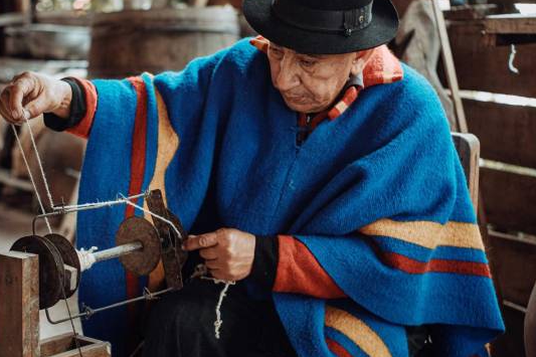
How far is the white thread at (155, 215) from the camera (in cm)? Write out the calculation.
Opposite edges: (126, 202), (182, 239)
True size ~ 13.7 cm
Size in pixels = sqrt((182 - 126)**2 + (239 - 202)**2) = 67 px
Focal length ~ 860 px
Distance = focal length * true size / size in pixels = 860 * 13.7 / 67 = 175.9 cm
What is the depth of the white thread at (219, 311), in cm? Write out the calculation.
Opposite edges: (220, 280), (219, 338)
True size ~ 12.8 cm
Size in pixels = sqrt((220 - 219)**2 + (338 - 280)**2) = 58 px
Distance = focal length * true size / size in pixels = 860 * 12.8 / 58 = 189.8 cm
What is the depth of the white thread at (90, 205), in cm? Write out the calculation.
Opposite edges: (48, 211), (142, 206)
True size ~ 18.1 cm
Size in pixels = sqrt((142 - 48)**2 + (211 - 206)**2) = 94 px
Distance = focal length * true size / size in pixels = 860 * 18.1 / 94 = 165.6 cm
